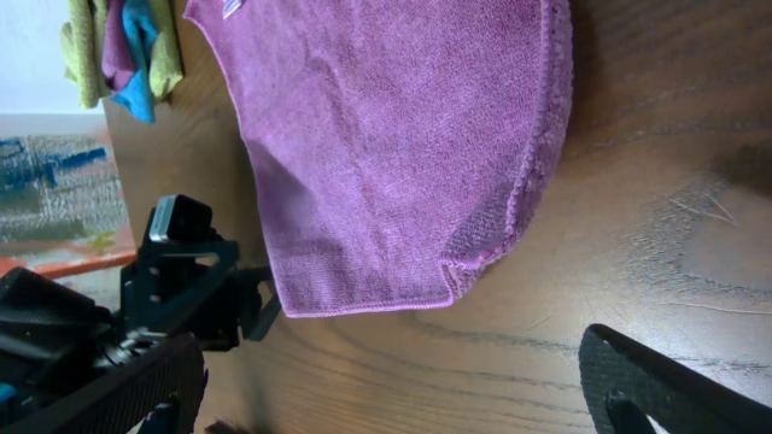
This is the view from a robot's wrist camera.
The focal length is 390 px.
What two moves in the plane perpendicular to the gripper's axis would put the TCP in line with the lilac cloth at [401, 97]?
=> Right: 0.9 centimeters, then up: 4.2 centimeters.
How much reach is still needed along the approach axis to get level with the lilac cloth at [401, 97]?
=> 14.3 centimeters.
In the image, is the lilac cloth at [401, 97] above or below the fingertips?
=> Above.
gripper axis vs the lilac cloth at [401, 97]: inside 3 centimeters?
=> No.
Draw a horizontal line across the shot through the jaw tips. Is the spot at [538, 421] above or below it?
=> Below.
